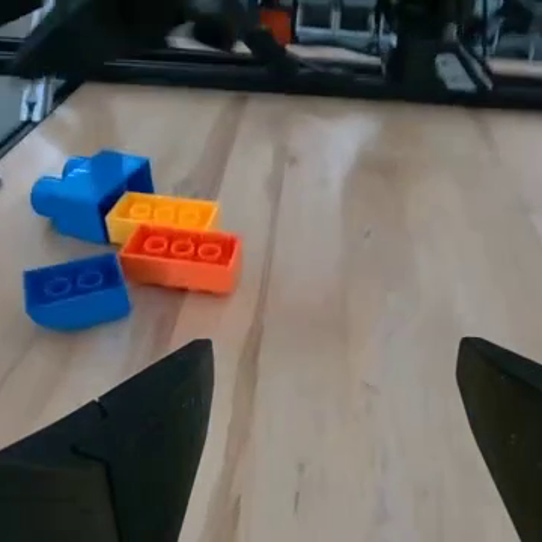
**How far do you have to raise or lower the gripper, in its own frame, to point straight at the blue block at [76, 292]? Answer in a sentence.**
The up/down move of the end effector in its own frame that lines it up with the blue block at [76, 292] is 4.2 centimeters down.

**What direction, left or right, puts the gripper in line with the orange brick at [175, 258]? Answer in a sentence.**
In the photo, the orange brick at [175, 258] is found to the left of the gripper.

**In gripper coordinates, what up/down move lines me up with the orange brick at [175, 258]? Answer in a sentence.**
The up/down move of the end effector in its own frame that lines it up with the orange brick at [175, 258] is 3.3 centimeters down.

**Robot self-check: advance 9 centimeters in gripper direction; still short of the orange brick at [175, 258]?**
Yes.

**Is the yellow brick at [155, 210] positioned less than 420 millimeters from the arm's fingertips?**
Yes.

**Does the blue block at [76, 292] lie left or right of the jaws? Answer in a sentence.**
To line up with the blue block at [76, 292], the gripper must shift left.

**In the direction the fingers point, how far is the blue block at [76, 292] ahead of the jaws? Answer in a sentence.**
The axial distance from the jaws to the blue block at [76, 292] is 13.9 centimeters.

